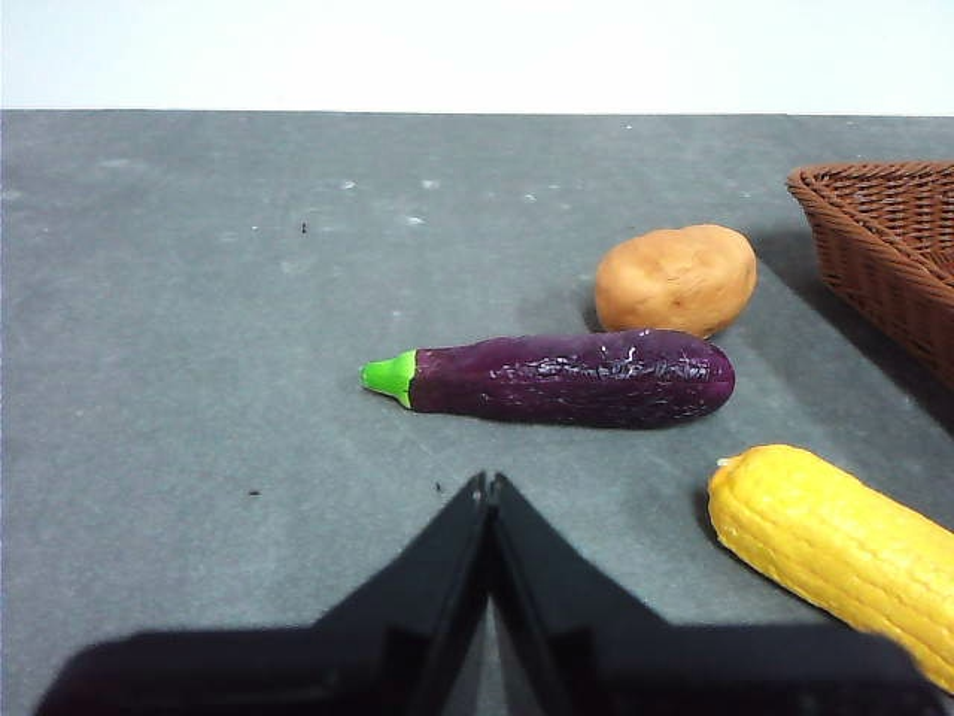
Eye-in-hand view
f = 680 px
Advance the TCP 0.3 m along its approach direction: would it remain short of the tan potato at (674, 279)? no
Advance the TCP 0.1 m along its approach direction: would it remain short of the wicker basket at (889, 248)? yes
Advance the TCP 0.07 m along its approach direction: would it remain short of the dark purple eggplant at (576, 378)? yes
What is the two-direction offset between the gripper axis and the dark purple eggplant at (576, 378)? 0.038 m right, 0.039 m down
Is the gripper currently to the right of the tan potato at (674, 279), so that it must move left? no
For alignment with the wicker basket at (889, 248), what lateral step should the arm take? 0.203 m right
